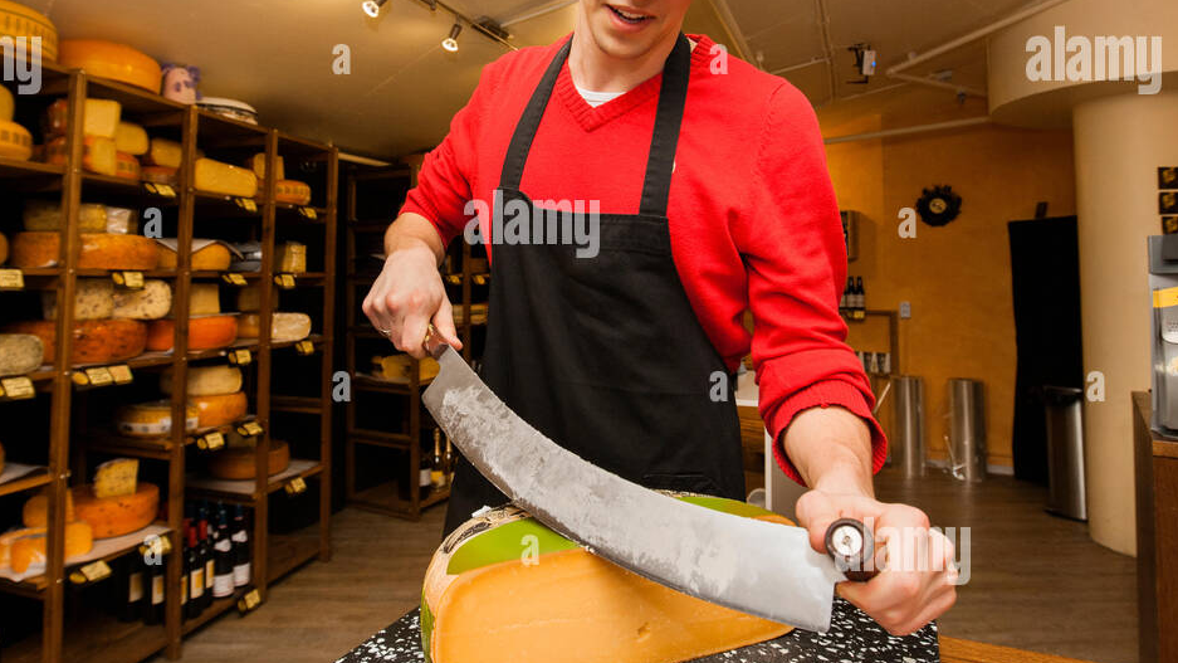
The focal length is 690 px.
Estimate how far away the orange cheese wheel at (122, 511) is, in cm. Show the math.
Endpoints: (75, 514), (159, 508)
Actual size ≈ 35.9 cm
Size in the image = √((159 − 75)² + (514 − 508)²) = 84 px
Depth = focal length × actual size / size in the image = 690 × 35.9 / 84 = 294.9 cm
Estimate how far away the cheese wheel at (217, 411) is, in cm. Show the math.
Endpoints: (187, 414), (248, 407)
Actual size ≈ 30.7 cm
Size in the image = √((248 − 187)² + (414 − 407)²) = 61 px
Depth = focal length × actual size / size in the image = 690 × 30.7 / 61 = 347.3 cm
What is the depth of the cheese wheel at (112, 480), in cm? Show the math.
Endpoints: (93, 478), (137, 478)
Actual size ≈ 19.3 cm
Size in the image = 137 − 93 = 44 px
Depth = focal length × actual size / size in the image = 690 × 19.3 / 44 = 302.7 cm
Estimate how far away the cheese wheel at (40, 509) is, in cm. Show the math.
Endpoints: (22, 508), (76, 509)
Actual size ≈ 20.7 cm
Size in the image = √((76 − 22)² + (509 − 508)²) = 54 px
Depth = focal length × actual size / size in the image = 690 × 20.7 / 54 = 264.5 cm
